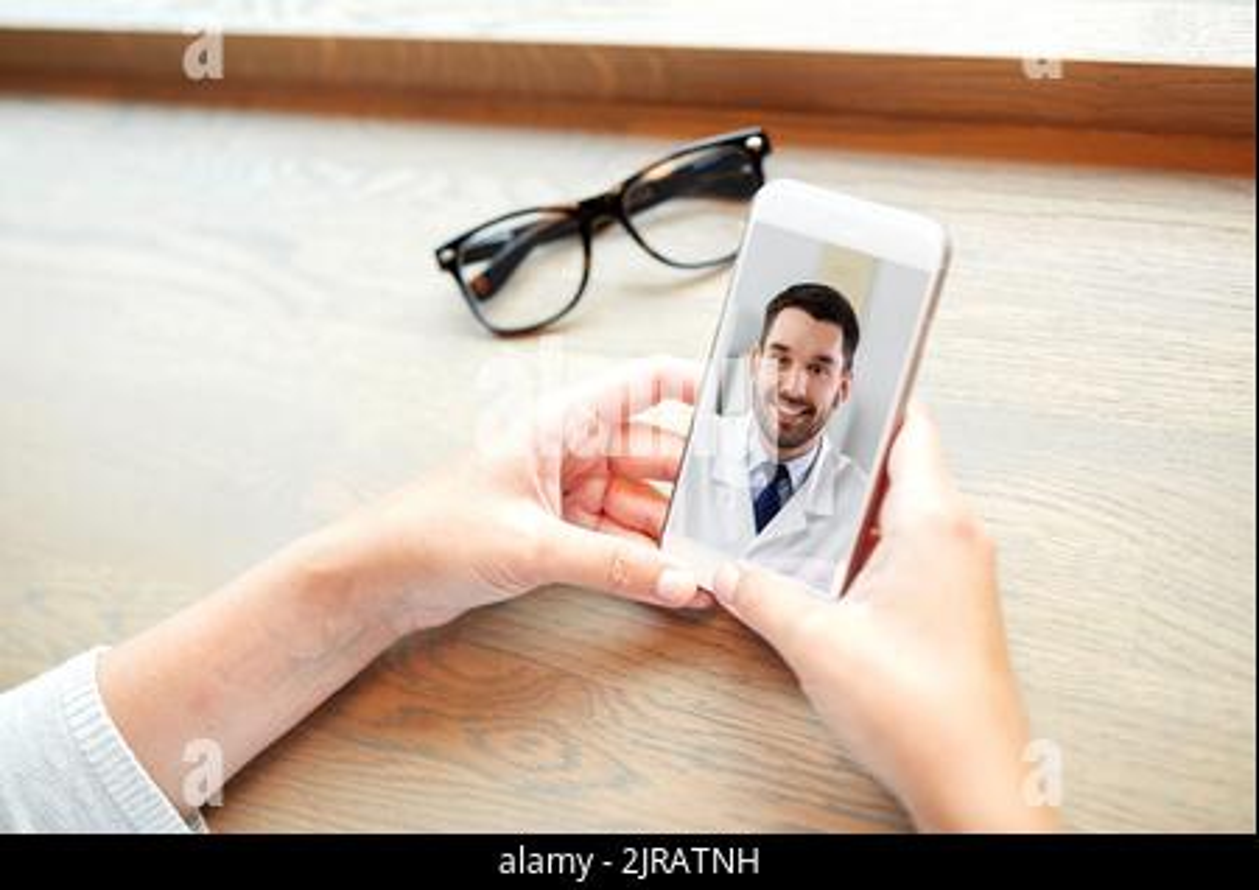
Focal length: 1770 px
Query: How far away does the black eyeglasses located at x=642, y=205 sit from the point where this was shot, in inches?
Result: 28.0 in
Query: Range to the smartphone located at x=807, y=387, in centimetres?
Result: 60.4 cm
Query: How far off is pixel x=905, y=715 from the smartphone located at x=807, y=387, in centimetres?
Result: 12.1 cm
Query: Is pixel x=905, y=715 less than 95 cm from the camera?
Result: yes
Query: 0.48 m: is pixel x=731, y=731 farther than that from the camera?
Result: yes
